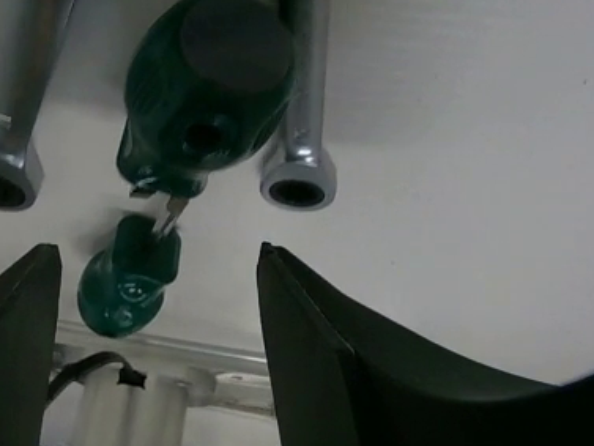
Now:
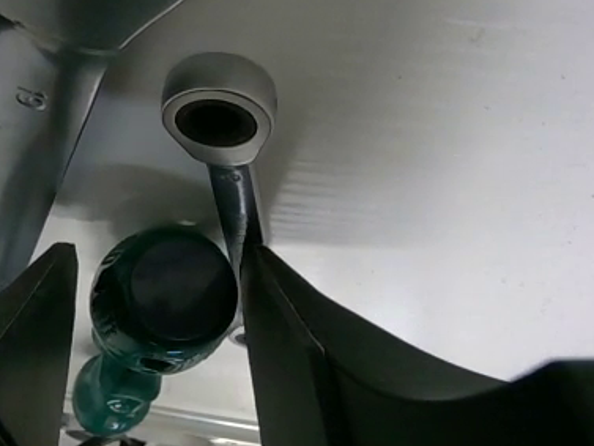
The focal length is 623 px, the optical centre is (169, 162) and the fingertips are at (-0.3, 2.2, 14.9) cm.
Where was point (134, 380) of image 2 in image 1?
[152, 259]
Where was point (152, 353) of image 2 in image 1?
[202, 116]
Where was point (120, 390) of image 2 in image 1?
[136, 269]
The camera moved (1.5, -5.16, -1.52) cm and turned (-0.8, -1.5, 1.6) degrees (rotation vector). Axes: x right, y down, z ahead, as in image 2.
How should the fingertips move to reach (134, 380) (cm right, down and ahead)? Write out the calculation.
Match in image 1: (152, 259)
Lens distortion: small
Corrected for the turn = (152, 259) rotated by (0.8, 1.5, -1.6) degrees = (171, 250)
Parallax in y = 250 - 380 = -130 px
Pixels from centre = 250 - 162 = 88 px
Depth = (focal length * move down - pixels from centre * move ahead) / parallax = (623 * (-5.16) - 88 * (-1.52)) / (-130) = (-3214.68 - (-133.76)) / (-130) = -3080.92 / (-130) = 23.7 cm
Right of the camera = (x - centre x) * depth / focal length = (134 - 169) * 23.7 / 623 = -1.3 cm
Down from the camera = (y - centre y) * depth / focal length = (380 - 162) * 23.7 / 623 = 8.3 cm
From the fingertips = (right, down, depth) - fingertips = (-1.3, 8.3, 23.7) - (-0.3, 2.2, 14.9) = (-1.0, 6.1, 8.8) cm
Between the fingers? no
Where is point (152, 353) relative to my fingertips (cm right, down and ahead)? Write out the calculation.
Match in image 1: (202, 116)
Lens distortion: small
Corrected for the turn = (202, 116) rotated by (0.8, 1.5, -1.6) degrees = (217, 106)
Parallax in y = 106 - 353 = -247 px
Pixels from centre = 106 - 162 = -56 px
Depth = (focal length * move down - pixels from centre * move ahead) / parallax = (623 * (-5.16) - (-56) * (-1.52)) / (-247) = (-3214.68 - 85.12) / (-247) = -3299.8 / (-247) = 13.4 cm
Right of the camera = (x - centre x) * depth / focal length = (152 - 169) * 13.4 / 623 = -0.4 cm
Down from the camera = (y - centre y) * depth / focal length = (353 - 162) * 13.4 / 623 = 4.1 cm
From the fingertips = (right, down, depth) - fingertips = (-0.4, 4.1, 13.4) - (-0.3, 2.2, 14.9) = (-0.1, 1.9, -1.5) cm
Between the fingers? yes
